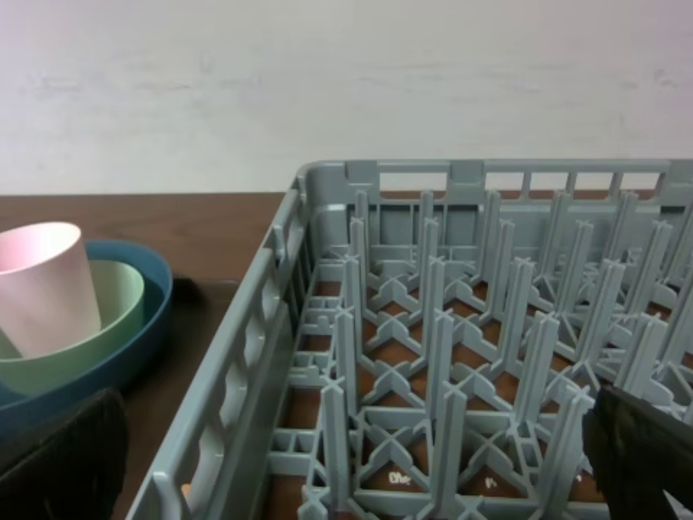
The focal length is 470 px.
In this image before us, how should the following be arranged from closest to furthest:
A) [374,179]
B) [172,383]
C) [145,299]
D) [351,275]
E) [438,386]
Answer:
[438,386], [351,275], [172,383], [145,299], [374,179]

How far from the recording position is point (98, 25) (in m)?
0.53

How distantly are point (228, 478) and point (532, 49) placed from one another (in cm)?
50.5

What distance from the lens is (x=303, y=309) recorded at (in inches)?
14.56

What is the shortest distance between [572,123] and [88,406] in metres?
0.58

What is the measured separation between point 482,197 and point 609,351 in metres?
0.16

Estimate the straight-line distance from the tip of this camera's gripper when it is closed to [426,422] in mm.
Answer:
195

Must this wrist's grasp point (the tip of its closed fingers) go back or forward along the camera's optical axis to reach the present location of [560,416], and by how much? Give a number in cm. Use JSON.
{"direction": "forward", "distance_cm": 11.8}

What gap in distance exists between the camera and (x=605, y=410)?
8.8 centimetres

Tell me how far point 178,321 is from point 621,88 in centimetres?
52.0

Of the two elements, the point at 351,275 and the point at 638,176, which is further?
the point at 638,176

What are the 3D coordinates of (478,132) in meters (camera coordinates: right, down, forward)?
(0.156, -0.151, 0.552)

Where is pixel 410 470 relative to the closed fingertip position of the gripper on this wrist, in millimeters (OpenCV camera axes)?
(34, 78, 156)

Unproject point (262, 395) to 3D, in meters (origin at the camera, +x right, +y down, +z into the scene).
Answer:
(-0.047, 0.074, 0.259)

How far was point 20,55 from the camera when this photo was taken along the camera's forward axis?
561 millimetres

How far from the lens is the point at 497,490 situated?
24.6 centimetres

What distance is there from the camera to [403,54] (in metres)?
0.52

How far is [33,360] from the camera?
0.29 meters

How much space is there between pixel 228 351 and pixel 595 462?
0.539 ft

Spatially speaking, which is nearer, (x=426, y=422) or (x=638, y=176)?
(x=426, y=422)

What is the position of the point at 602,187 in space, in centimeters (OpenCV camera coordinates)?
(31.6, -9.0, 57.3)

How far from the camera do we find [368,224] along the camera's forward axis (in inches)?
16.81

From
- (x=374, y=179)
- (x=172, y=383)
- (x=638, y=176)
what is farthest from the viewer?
(x=638, y=176)

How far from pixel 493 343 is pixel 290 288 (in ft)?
0.51

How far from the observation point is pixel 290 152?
23.21 inches

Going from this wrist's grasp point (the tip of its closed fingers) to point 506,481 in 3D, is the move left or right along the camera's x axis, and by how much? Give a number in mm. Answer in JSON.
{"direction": "right", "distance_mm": 85}

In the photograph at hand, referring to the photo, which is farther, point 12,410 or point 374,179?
point 374,179
